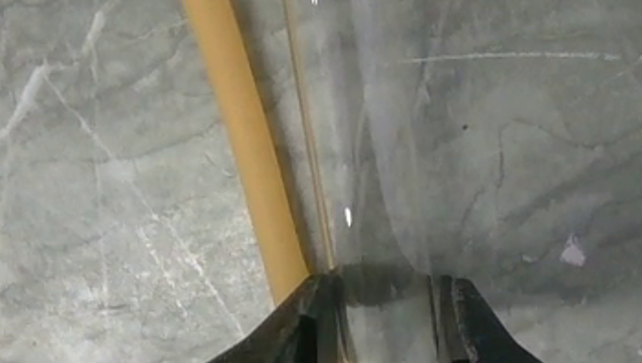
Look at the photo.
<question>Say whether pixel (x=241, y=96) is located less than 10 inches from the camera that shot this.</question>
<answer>Yes.</answer>
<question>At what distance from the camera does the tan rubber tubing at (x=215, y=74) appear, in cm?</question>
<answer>13.8 centimeters.</answer>
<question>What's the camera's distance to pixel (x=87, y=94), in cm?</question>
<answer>14.5 centimeters.</answer>
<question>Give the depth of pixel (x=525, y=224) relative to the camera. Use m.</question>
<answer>0.143 meters.</answer>
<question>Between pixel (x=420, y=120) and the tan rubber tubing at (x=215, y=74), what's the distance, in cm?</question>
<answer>3.6 centimeters.</answer>
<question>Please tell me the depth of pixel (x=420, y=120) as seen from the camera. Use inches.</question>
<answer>5.4 inches.</answer>
